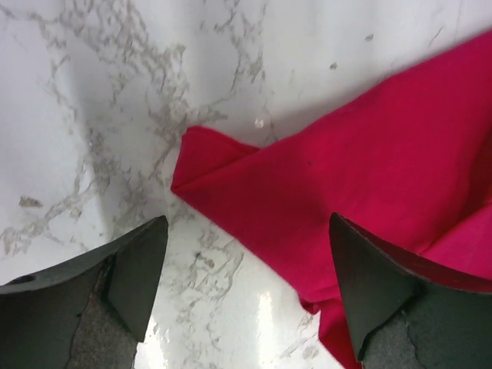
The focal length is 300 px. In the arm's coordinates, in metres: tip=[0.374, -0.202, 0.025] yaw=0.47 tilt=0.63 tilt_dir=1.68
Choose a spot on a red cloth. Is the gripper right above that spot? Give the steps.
Red cloth: pixel (398, 161)
Where the gripper would land: (244, 218)
Offset right in the image ≈ 0.087 m
Offset up in the image ≈ 0.026 m
Image right, in the arm's axes = (cos(yaw), sin(yaw)) = (cos(0.47), sin(0.47)) = (0.892, 0.453)
Image up, in the arm's axes = (-sin(yaw), cos(yaw)) = (-0.453, 0.892)
Move = offset right × image right + offset up × image up = 0.087 × (0.892, 0.453) + 0.026 × (-0.453, 0.892) = (0.066, 0.063) m
Target = tip + move = (0.374, -0.202) + (0.066, 0.063) = (0.440, -0.139) m
Distance to move = √(0.066² + 0.063²) = 0.091 m
Lined up (within 0.02 m)? 0.091 ≥ 0.02, so no
